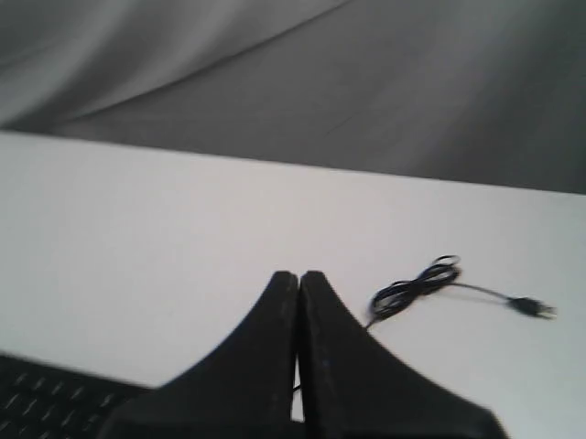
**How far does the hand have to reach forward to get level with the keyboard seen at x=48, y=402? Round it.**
Approximately 19 cm

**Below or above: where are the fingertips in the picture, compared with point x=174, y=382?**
Above

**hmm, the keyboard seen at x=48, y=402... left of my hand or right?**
Left

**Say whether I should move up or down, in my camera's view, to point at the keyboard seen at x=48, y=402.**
Down

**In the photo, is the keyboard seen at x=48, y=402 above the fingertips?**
No

